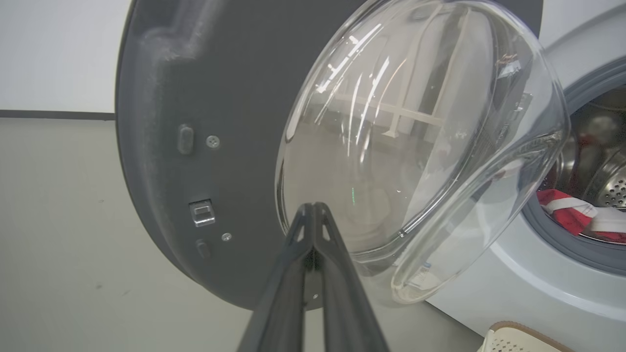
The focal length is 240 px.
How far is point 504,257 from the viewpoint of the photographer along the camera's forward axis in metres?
0.445

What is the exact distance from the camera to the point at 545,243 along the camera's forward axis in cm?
40.4

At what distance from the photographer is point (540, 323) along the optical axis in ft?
1.428

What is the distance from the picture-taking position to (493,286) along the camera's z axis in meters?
0.472

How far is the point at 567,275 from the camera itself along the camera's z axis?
397 millimetres

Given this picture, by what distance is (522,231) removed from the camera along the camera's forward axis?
415 millimetres

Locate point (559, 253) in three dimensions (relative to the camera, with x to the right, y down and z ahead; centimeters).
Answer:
(43.2, 14.3, 39.5)

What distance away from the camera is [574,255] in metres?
0.382

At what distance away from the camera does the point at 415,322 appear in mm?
587

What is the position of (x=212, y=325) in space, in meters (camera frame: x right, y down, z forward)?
(-0.210, 0.324, 0.497)

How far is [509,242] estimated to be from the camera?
1.425 ft

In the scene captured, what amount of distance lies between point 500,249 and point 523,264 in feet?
0.149

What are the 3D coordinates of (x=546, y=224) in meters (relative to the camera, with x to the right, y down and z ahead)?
(0.432, 0.096, 0.423)
